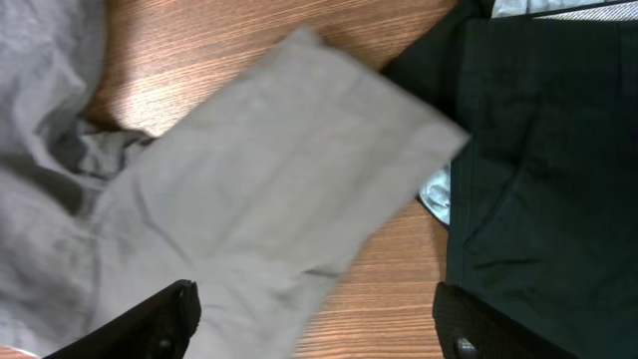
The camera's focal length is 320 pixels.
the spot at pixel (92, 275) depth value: 36.9 cm
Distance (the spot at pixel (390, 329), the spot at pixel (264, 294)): 13.4 cm
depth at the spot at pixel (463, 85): 24.8 cm
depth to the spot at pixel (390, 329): 33.2 cm
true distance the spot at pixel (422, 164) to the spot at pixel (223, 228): 19.7 cm
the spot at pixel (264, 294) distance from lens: 33.0 cm
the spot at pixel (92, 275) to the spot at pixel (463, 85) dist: 43.2 cm
